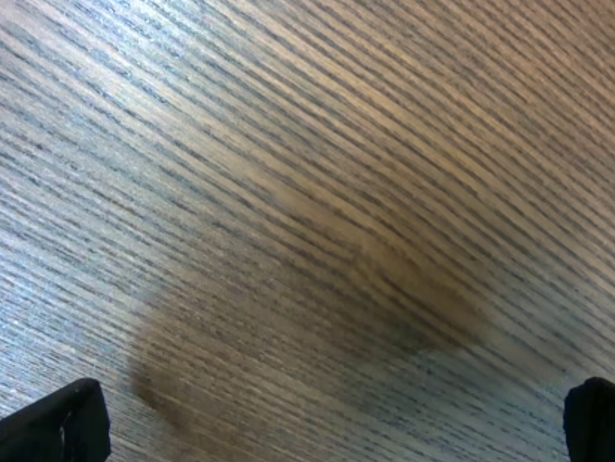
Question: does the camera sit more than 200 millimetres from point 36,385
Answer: No.

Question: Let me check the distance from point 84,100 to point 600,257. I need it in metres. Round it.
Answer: 0.12 metres.

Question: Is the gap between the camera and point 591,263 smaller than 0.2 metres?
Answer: Yes.

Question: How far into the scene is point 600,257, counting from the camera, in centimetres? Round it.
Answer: 11 centimetres.

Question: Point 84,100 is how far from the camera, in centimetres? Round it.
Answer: 10 centimetres.

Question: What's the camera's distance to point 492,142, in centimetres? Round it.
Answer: 11 centimetres.

